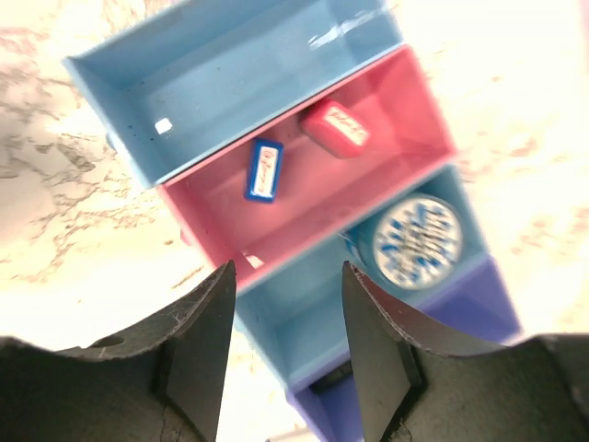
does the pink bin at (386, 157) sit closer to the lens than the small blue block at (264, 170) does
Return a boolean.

false

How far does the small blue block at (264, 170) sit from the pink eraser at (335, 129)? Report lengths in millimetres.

It comes to 51 mm.

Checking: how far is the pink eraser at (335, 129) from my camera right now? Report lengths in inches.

Somewhere near 8.8 in.

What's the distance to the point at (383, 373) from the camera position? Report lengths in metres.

Roughly 0.081 m from the viewpoint.

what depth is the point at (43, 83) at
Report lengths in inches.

Estimated at 9.3 in.

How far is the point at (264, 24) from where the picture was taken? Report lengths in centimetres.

It's about 25.3 cm away.

